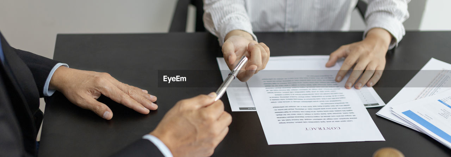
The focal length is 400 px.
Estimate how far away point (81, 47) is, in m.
1.011
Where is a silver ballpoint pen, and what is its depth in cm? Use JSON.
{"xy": [230, 77], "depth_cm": 77.5}
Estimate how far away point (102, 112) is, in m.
0.764
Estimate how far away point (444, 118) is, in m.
0.792
